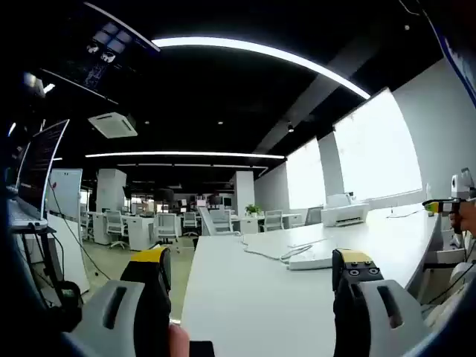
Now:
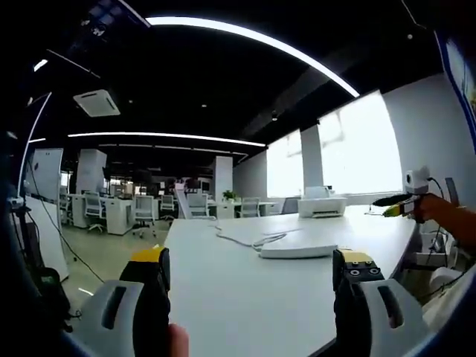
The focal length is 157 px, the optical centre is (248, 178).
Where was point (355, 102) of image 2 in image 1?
[367, 104]
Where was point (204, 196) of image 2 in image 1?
[227, 212]
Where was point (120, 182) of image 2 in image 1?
[140, 200]
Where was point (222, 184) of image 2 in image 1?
[243, 198]
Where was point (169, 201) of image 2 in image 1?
[191, 218]
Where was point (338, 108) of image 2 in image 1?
[352, 112]
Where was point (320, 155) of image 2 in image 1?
[339, 162]
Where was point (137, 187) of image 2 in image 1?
[159, 205]
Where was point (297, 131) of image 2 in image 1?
[315, 140]
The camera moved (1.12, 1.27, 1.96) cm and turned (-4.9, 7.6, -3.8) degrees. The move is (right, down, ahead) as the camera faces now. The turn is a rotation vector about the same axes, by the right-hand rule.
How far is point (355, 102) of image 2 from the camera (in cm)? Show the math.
Match in image 1: (367, 104)
Lens distortion: too large to triangulate
Depth by eye ~ 227.1 cm
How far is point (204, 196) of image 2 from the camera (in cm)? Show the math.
Match in image 1: (227, 212)
Lens distortion: small
With the camera's turn undone = (227, 212) rotated by (4.9, -7.6, 3.8) degrees = (204, 197)
Shift in y = 197 - 196 = 1 px, too small to triangulate
Depth by eye ~ 319.2 cm
